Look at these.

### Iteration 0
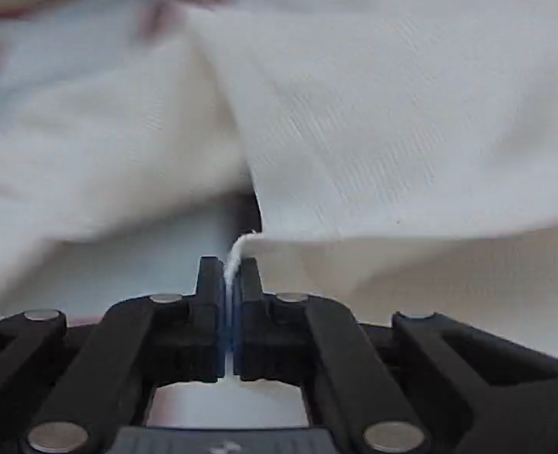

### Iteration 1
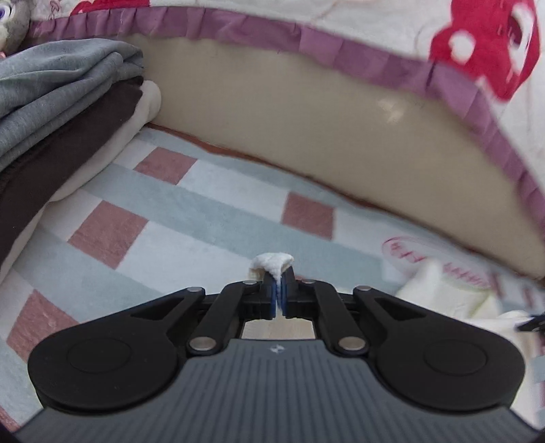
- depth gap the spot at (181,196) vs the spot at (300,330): 0.076 meters
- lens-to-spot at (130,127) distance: 0.291 meters
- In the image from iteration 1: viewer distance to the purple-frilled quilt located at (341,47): 0.252 meters
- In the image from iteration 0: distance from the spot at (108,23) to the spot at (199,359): 0.386 meters
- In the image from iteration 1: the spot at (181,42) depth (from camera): 0.281 meters
